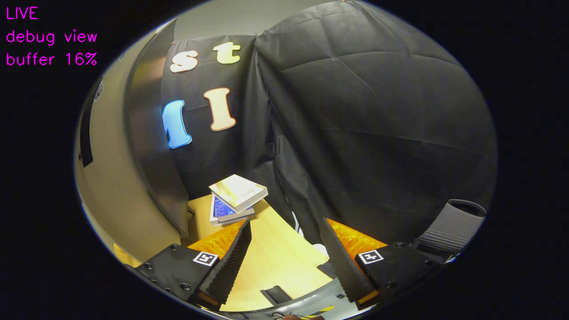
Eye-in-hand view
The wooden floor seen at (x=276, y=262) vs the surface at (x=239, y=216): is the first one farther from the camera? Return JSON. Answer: {"value": false}
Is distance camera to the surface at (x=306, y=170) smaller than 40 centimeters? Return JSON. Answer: {"value": false}
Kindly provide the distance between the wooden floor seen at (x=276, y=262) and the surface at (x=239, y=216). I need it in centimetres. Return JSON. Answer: {"value_cm": 25.1}
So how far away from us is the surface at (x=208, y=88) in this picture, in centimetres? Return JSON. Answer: {"value_cm": 65.5}
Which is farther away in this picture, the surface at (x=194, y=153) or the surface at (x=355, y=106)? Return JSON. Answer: {"value": "surface at (x=194, y=153)"}
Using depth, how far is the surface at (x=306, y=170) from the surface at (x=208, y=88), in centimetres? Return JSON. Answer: {"value_cm": 83.2}
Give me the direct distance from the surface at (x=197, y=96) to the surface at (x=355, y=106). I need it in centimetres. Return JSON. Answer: {"value_cm": 82.7}
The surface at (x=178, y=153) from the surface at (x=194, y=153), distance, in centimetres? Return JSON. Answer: {"value_cm": 9.5}
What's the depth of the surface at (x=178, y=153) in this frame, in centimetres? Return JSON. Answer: {"value_cm": 63.1}
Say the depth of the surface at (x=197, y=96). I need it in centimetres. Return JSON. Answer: {"value_cm": 62.9}
